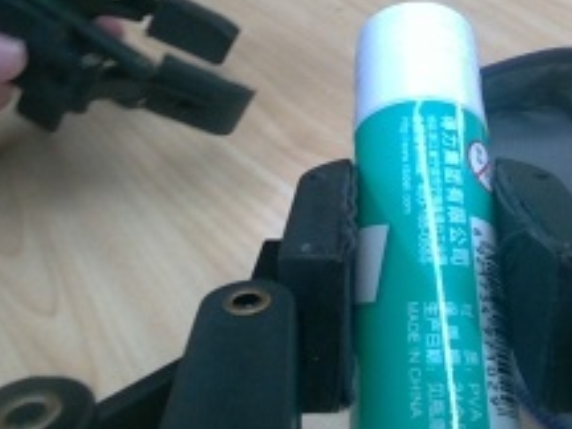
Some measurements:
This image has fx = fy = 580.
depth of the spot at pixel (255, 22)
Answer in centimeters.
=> 34.2 cm
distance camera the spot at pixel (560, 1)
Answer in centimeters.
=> 30.7 cm
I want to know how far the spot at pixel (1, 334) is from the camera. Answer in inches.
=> 9.2 in
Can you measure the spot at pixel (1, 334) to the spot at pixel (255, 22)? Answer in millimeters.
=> 210 mm
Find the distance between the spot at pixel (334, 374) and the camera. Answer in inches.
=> 3.0 in
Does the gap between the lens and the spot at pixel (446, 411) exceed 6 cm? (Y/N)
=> Y
